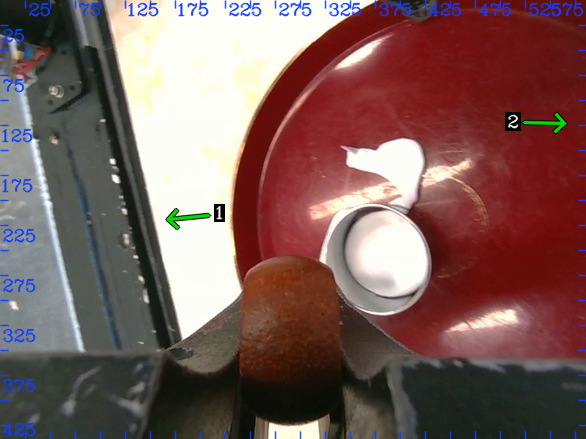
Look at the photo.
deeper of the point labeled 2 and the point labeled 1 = point labeled 1
